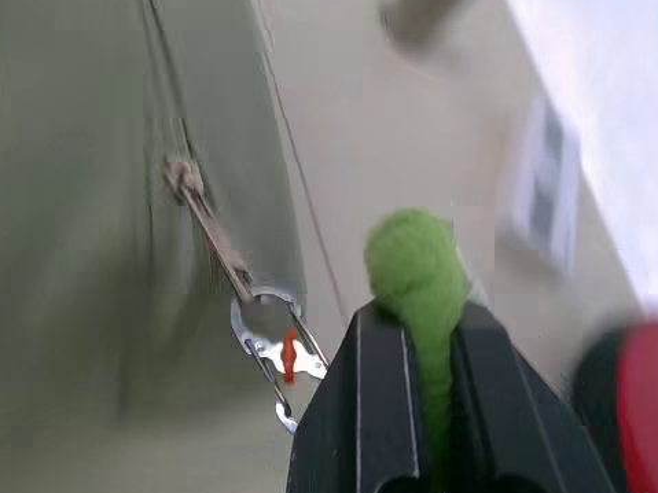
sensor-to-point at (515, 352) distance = 69 millimeters
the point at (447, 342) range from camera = 73 millimeters
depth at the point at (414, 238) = 83 millimeters
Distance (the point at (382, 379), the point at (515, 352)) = 18 millimeters
